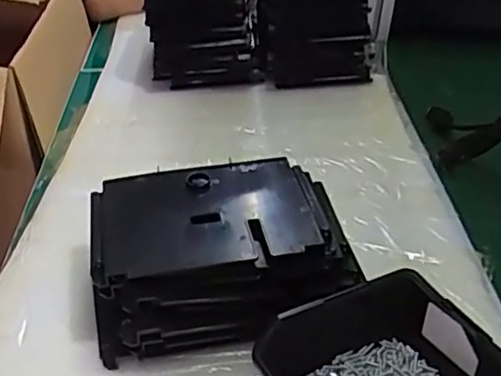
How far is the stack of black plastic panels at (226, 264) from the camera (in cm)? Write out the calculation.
Edge pixels: (92, 287), (344, 234)
Real span ≈ 21.1 cm
Apparent span = √((344 - 92)² + (287 - 234)²) = 258 px
Focal length ≈ 620 px
Depth = focal length · real span / apparent span = 620 · 21.1 / 258 = 50.7 cm
